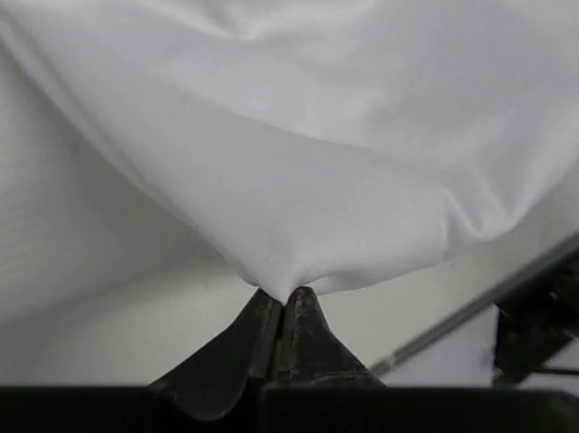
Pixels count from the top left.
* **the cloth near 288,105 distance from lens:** 0.249 metres
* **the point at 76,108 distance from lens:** 0.214 metres
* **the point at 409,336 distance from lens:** 0.413 metres
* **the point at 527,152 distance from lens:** 0.223 metres
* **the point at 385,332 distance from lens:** 0.395 metres
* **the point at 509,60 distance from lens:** 0.262 metres
